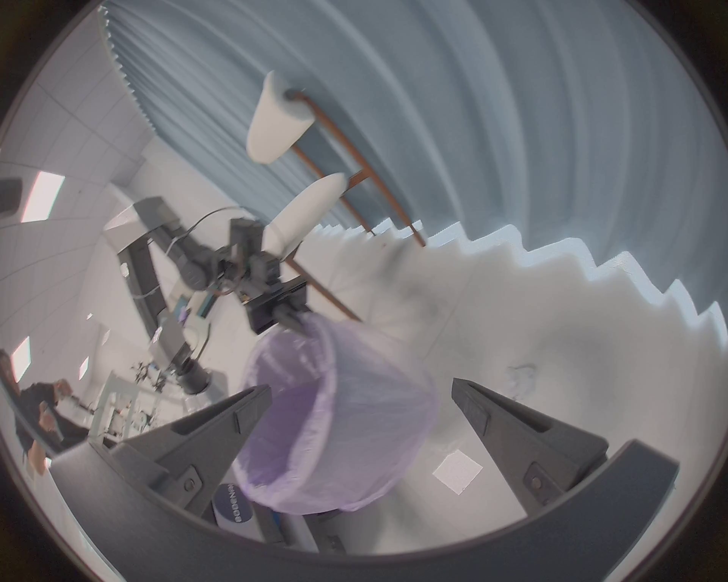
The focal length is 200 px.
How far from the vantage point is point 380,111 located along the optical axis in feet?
1.378

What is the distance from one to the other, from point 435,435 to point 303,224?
66.9cm

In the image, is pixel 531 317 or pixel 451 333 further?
pixel 451 333

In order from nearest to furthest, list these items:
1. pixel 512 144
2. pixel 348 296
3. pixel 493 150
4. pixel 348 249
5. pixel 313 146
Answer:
pixel 512 144
pixel 493 150
pixel 313 146
pixel 348 296
pixel 348 249

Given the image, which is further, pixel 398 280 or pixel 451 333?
pixel 398 280

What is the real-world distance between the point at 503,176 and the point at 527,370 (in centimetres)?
51.2

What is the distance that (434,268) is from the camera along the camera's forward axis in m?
0.738

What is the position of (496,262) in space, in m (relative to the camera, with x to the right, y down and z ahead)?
(0.445, -0.096, 0.580)

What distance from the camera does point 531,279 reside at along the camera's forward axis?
1.561 ft

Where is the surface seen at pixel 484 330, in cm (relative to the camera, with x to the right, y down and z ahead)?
(34.5, 11.3, 50.3)

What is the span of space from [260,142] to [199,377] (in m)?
0.810

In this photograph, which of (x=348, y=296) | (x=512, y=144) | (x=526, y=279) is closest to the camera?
(x=512, y=144)

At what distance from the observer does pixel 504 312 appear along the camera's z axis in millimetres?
487

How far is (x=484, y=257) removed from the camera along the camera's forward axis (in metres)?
0.616

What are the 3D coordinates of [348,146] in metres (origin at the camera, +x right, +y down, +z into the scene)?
(-0.050, -0.461, 0.537)

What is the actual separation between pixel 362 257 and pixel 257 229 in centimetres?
83.9

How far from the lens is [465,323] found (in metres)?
0.550

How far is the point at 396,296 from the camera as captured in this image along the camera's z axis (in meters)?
0.788

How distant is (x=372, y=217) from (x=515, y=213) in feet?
2.200

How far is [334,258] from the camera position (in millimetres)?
1273

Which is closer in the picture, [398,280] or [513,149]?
[513,149]

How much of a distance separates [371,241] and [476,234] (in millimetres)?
601

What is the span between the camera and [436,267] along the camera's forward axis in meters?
0.735
